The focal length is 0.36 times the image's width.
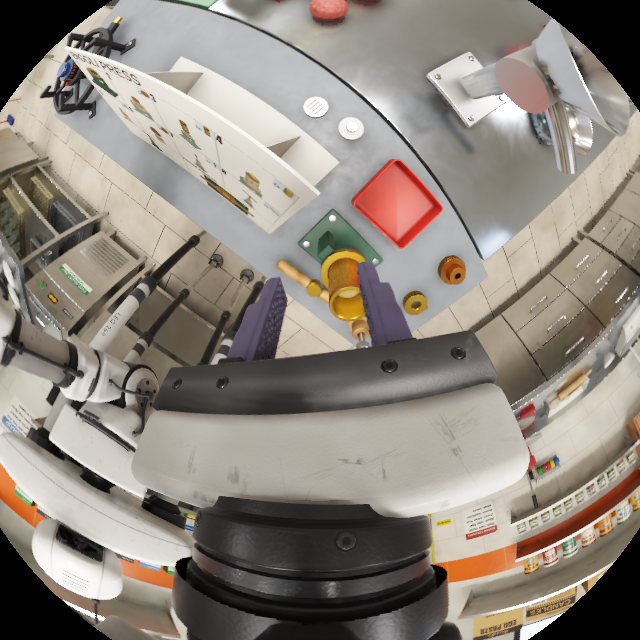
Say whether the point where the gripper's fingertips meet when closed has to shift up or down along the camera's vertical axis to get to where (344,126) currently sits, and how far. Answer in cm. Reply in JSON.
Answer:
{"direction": "up", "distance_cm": 29.5}

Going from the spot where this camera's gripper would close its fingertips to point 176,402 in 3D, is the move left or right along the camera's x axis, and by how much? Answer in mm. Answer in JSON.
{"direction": "left", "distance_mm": 48}

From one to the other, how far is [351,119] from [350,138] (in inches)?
1.42

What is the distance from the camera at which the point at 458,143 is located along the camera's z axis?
11.38 inches

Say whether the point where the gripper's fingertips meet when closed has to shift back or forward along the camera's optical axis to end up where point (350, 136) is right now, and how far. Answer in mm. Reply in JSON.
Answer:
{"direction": "forward", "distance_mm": 145}

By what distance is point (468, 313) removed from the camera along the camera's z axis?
1.606 m

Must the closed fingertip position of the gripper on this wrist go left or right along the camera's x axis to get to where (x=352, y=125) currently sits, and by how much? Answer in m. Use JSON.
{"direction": "right", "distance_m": 0.051}

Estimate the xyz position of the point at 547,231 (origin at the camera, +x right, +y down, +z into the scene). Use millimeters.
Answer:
(1800, -700, 1078)

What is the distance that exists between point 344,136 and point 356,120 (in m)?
0.037

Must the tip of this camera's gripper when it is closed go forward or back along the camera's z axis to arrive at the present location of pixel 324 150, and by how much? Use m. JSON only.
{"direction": "forward", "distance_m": 0.174}

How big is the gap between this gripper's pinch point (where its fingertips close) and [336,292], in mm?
134

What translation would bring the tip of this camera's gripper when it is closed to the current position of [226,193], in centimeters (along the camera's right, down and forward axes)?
(-15.8, -18.8, 17.4)

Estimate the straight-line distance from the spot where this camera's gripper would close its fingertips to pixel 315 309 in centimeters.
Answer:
39.2

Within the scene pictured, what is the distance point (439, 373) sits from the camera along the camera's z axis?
5.3cm

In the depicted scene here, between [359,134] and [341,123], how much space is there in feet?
0.117

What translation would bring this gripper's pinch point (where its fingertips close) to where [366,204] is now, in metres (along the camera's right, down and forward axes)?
(0.086, -0.190, 0.234)

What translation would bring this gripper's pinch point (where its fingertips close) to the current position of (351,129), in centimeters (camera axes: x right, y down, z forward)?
(5.0, -27.8, 12.5)

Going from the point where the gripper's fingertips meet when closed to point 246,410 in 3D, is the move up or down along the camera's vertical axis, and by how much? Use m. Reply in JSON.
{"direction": "down", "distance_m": 0.049}

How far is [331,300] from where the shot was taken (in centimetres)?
29.1

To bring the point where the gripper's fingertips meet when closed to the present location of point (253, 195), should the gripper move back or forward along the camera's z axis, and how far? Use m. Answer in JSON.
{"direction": "forward", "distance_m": 0.098}
